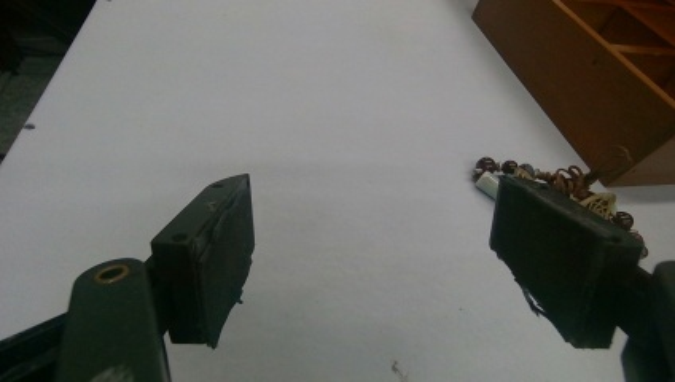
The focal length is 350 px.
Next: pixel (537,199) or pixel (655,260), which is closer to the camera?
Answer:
pixel (537,199)
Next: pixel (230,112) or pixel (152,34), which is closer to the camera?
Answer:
pixel (230,112)
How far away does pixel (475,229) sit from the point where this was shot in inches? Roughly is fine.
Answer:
6 inches
